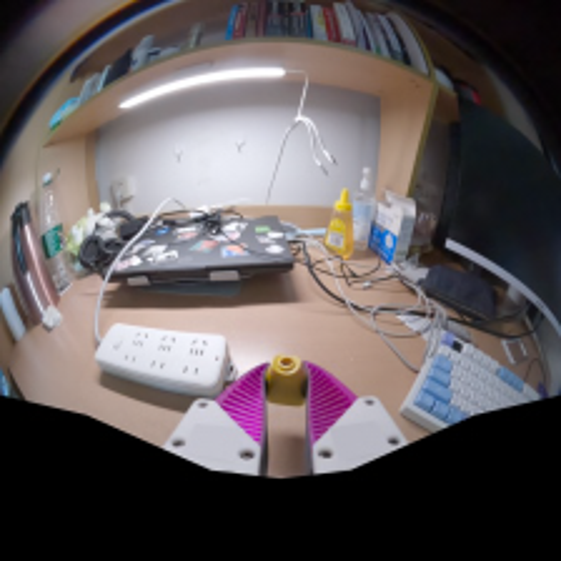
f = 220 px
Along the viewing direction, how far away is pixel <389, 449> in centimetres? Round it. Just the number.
5
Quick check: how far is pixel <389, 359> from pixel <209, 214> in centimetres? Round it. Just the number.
49
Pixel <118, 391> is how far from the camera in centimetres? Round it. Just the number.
18
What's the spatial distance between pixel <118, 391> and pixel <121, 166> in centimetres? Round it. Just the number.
81
